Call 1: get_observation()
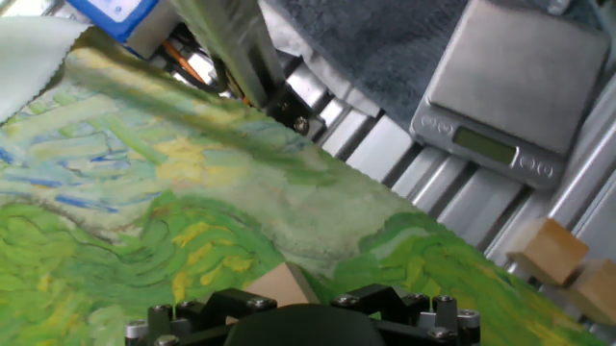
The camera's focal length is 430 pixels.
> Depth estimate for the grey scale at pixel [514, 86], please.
approximately 12.2 in
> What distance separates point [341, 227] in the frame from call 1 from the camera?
approximately 12.4 in
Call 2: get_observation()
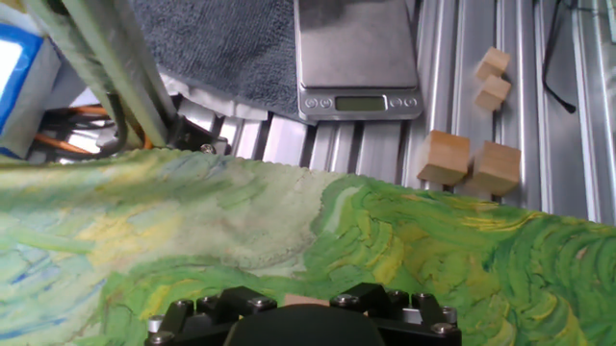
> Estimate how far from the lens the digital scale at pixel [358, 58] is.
approximately 15.0 in
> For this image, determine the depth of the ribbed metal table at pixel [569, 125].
approximately 15.6 in
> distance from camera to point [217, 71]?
approximately 14.6 in
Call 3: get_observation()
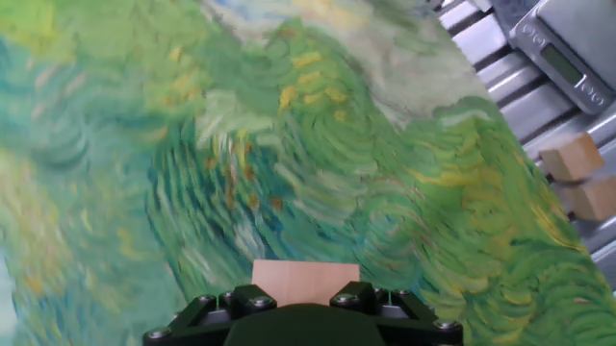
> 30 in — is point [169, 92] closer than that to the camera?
yes
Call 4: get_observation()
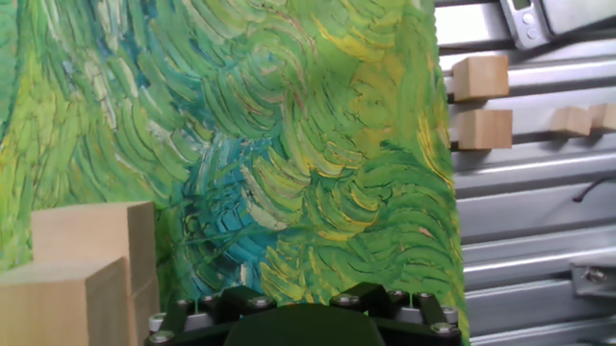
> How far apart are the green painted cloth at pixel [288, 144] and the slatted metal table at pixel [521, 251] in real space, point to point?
approximately 8.4 in
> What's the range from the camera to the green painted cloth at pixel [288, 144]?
approximately 13.7 in
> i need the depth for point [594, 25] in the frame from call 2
approximately 17.4 in
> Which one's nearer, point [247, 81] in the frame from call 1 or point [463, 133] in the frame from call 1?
point [247, 81] in the frame from call 1
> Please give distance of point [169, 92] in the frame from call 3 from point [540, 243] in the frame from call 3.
approximately 14.1 in
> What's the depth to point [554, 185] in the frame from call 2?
approximately 14.6 in
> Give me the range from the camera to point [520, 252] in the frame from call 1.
approximately 11.1 in
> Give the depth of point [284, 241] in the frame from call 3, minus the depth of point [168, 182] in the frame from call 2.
2.5 in
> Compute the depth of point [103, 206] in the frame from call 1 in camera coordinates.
approximately 13.0 in
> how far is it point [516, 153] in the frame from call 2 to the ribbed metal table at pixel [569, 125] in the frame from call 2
approximately 3.6 in
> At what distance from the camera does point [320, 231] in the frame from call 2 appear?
approximately 13.3 in
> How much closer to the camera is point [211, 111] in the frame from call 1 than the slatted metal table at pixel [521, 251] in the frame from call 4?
2.2 in
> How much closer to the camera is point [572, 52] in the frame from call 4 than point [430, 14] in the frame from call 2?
2.7 in
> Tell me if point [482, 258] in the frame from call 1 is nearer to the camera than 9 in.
no
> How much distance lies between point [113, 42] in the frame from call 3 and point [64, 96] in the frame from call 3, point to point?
approximately 2.5 in
